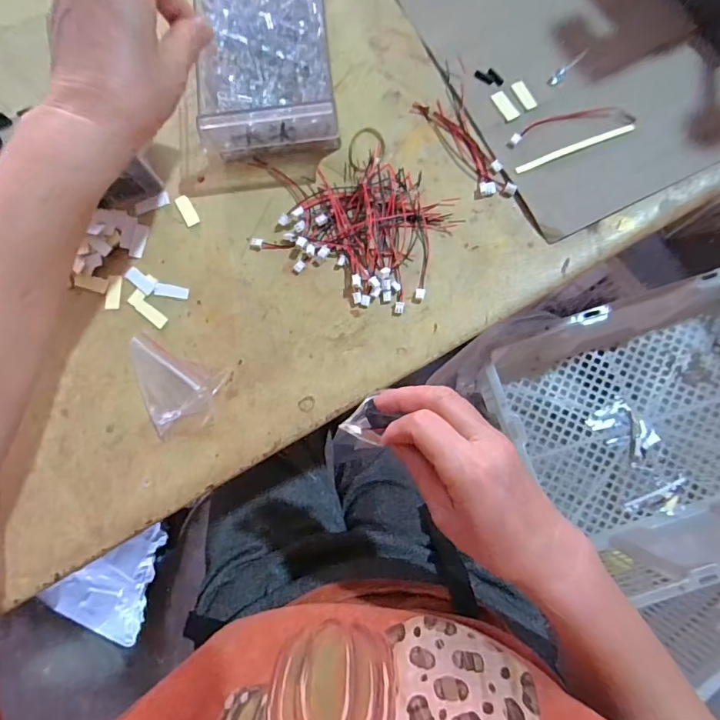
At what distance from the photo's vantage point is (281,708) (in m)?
0.25

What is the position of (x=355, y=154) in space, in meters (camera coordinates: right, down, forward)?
(-0.004, -0.171, 0.375)

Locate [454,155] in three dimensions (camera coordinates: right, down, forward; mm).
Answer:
(78, -169, 374)

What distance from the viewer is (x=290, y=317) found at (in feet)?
1.17

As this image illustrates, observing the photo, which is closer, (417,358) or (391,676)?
(391,676)

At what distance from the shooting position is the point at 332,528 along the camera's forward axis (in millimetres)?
556

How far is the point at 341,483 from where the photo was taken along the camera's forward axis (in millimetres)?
664

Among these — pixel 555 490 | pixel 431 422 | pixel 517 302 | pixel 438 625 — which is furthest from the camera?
pixel 555 490

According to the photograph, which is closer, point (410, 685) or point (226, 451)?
point (410, 685)

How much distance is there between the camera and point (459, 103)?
37.9cm

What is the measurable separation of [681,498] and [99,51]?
0.90 metres

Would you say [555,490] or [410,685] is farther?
[555,490]

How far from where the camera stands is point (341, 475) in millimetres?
670

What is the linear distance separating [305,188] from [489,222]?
152 millimetres

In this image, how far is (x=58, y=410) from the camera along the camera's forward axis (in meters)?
0.35

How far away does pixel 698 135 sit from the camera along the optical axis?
36.8cm

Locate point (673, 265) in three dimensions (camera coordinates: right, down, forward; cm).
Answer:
(85.3, -25.8, 123.1)

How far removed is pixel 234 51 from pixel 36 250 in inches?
9.82

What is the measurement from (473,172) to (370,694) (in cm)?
37.6

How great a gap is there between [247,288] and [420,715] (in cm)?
30.6

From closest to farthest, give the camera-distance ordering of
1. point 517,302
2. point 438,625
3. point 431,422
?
point 431,422
point 438,625
point 517,302

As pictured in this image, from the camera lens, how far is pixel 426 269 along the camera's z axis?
1.172 ft

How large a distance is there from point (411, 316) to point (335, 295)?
2.44 inches
